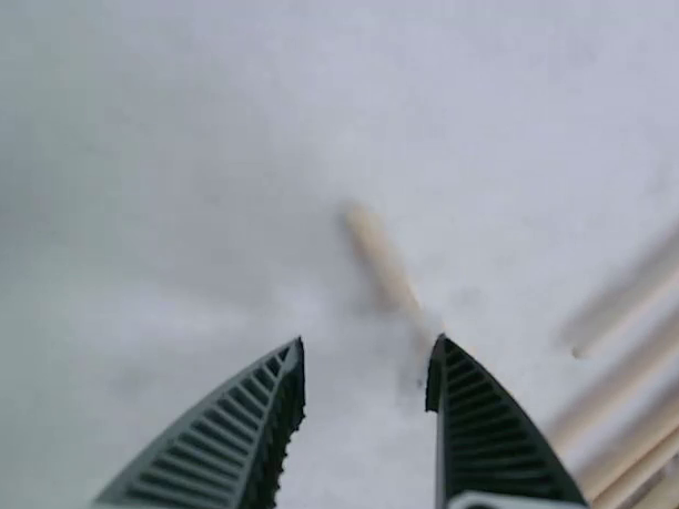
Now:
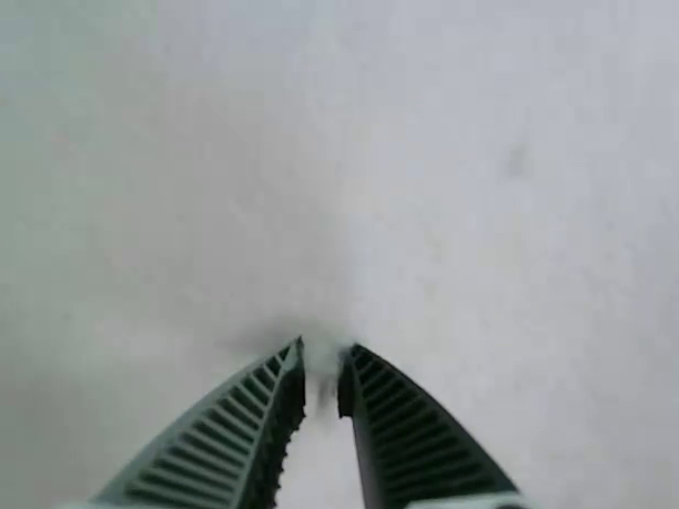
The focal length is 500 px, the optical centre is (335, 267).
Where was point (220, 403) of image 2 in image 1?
on the gripper
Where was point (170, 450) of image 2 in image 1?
on the gripper
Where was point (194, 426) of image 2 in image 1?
on the gripper
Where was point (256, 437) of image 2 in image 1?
on the gripper
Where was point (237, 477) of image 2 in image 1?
on the gripper
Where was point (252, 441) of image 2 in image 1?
on the gripper
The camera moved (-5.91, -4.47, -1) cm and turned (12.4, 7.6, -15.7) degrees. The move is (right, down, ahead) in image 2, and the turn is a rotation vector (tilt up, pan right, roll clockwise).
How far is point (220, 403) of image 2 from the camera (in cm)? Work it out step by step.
In image 1: it moves with the camera, so can't triangulate
Depth by eye ≈ 10.3 cm
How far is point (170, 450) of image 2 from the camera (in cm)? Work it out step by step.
In image 1: it moves with the camera, so can't triangulate
Depth by eye ≈ 9.0 cm
